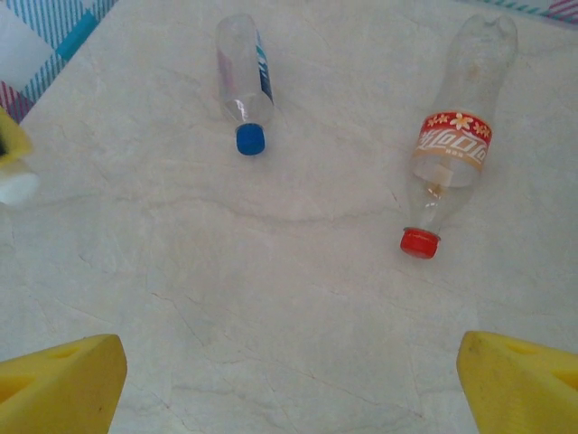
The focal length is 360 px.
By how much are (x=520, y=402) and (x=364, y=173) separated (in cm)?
32.1

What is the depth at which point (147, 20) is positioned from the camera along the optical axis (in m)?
0.519

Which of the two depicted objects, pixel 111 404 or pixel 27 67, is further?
pixel 27 67

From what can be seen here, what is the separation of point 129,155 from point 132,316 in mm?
202

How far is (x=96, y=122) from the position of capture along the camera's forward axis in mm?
480

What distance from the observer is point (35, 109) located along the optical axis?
20.20 inches

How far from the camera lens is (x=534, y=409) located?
0.217 feet

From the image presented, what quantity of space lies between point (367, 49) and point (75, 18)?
0.477 metres

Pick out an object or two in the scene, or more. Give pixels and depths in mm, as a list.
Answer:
- counter (298, 272): 360 mm
- blue-capped bottle (245, 86): 393 mm
- red-capped bottle (452, 149): 302 mm

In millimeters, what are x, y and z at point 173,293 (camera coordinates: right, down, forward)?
(-120, 81, 382)

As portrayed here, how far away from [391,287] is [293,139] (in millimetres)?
195

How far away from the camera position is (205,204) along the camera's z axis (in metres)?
0.406

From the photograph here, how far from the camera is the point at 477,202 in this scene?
1.129 feet

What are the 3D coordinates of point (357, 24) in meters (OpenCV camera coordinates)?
(0.090, -0.240, 0.438)

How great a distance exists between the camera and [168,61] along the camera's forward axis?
485mm

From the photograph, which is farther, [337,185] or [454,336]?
[337,185]

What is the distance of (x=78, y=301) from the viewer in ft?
1.324

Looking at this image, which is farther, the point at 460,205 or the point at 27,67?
the point at 27,67
